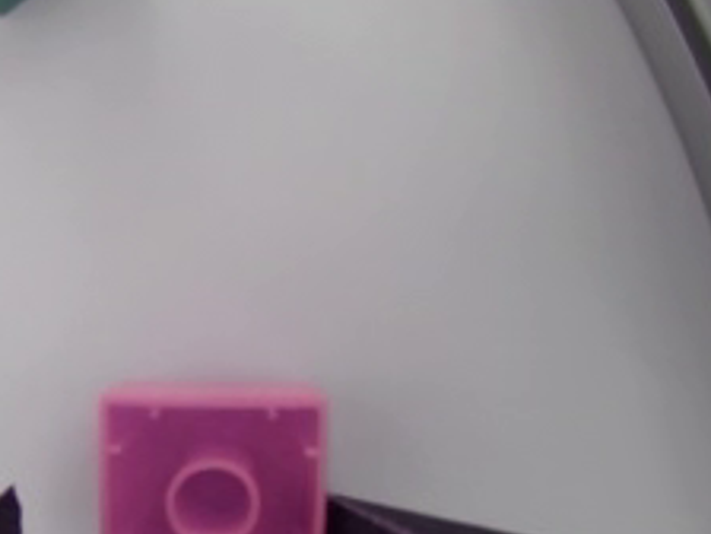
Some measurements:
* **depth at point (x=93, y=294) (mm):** 113
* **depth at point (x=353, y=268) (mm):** 120
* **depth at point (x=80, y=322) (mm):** 112
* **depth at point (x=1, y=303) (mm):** 110
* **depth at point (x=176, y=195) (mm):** 116
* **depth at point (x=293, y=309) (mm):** 118
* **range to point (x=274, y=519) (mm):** 95
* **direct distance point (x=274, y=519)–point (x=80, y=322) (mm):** 47
